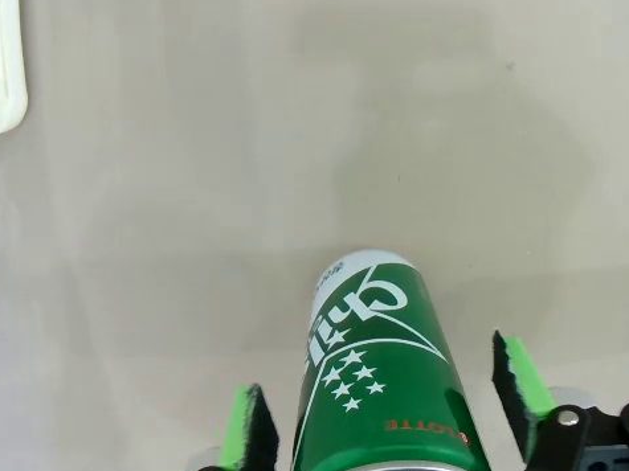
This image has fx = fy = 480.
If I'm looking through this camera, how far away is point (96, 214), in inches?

8.4 inches

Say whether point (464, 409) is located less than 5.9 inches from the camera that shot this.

yep

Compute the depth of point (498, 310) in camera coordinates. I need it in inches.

8.5 inches

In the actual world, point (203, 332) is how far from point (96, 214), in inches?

3.1 inches

